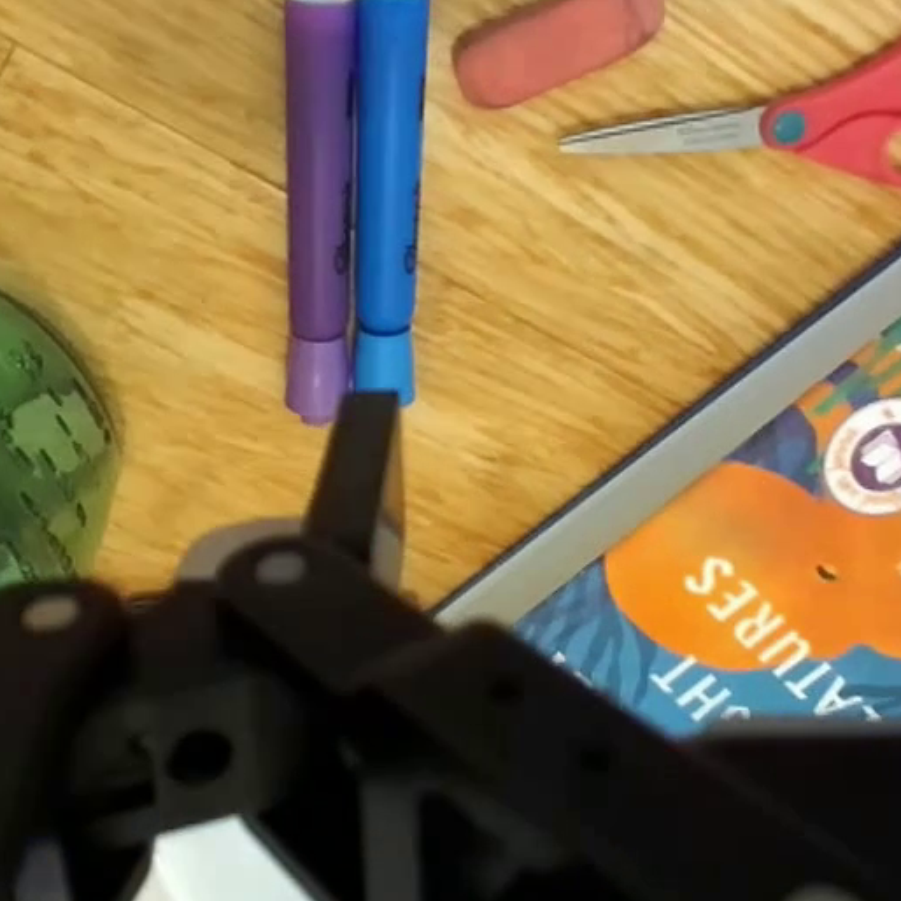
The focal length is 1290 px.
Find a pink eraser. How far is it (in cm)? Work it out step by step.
Pixel: (561, 37)
Opposite edges: (543, 0), (575, 78)
Apparent span = √((575 − 543)² + (78 − 0)²) = 84 px
Real span ≈ 2.2 cm
Depth = focal length × real span / apparent span = 1290 × 2.2 / 84 = 33.8 cm
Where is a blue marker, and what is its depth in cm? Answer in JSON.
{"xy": [391, 2], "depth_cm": 31.6}
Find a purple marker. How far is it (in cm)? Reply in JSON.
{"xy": [321, 11], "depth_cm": 31.7}
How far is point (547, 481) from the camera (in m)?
0.397
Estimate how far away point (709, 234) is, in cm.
37.1
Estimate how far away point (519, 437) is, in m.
0.390
